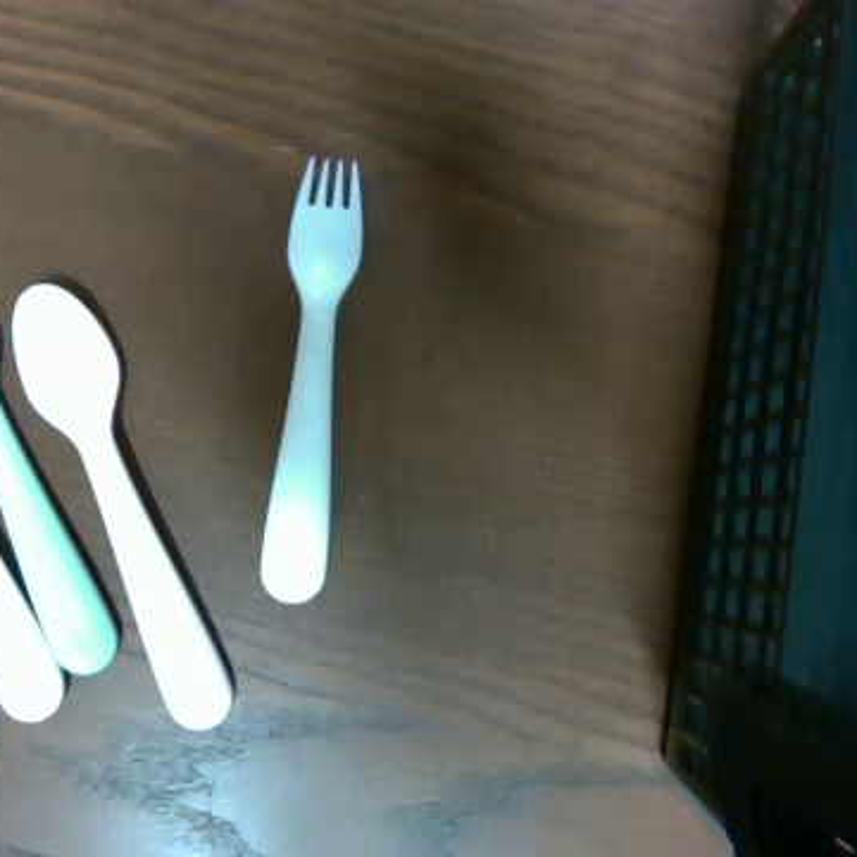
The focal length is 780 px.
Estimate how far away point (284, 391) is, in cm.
27.6
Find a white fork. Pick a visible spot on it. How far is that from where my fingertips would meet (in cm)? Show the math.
Where the fingertips would meet: at (324, 704), depth ≈ 9.5 cm
White fork: at (329, 205), depth ≈ 27.9 cm
Forward = object depth - fingertip depth = 27.9 - 9.5 = 18.4 cm
Right of the fingertips ≈ 0.0 cm
Down from the fingertips ≈ -11.5 cm
Straight-line distance = sqrt(forward^2 + right^2 + down^2) = sqrt(18.4^2 + 0.0^2 + (-11.5)^2) = 21.7 cm
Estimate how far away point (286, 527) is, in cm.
26.5
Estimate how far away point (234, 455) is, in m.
0.27
